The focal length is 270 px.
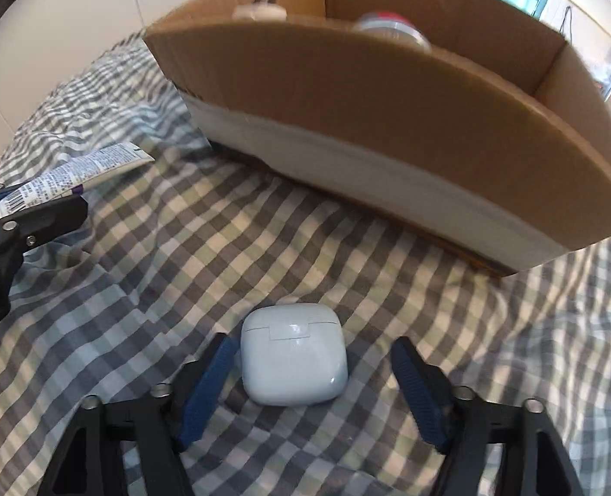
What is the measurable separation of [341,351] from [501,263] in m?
0.097

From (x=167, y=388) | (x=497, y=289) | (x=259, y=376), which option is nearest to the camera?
(x=167, y=388)

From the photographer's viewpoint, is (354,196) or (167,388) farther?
(354,196)

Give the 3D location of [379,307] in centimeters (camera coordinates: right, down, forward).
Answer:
(3.7, 2.9, 12.7)

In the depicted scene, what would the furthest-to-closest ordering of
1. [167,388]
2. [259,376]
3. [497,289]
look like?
[497,289]
[259,376]
[167,388]

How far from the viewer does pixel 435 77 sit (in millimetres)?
53

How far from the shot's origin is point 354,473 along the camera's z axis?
81 mm

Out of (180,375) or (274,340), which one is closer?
(180,375)

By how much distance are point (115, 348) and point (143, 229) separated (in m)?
0.072

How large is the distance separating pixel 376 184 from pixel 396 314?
2.50 inches

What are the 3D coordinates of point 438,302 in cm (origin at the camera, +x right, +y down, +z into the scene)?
(7.0, 2.8, 12.7)

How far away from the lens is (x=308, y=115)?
91mm

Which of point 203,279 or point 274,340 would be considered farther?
point 203,279

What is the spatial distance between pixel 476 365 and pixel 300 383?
0.095m

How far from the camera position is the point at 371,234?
149 mm

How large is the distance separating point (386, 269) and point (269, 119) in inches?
3.72

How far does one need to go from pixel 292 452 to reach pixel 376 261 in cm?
10.5

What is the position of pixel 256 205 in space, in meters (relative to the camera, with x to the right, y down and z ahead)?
(-0.029, -0.026, 0.158)

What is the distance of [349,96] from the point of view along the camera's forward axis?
0.242 ft

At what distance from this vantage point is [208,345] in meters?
0.098

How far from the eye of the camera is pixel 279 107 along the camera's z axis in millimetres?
93

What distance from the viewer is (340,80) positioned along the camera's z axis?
7.0 cm

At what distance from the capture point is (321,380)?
0.101 m
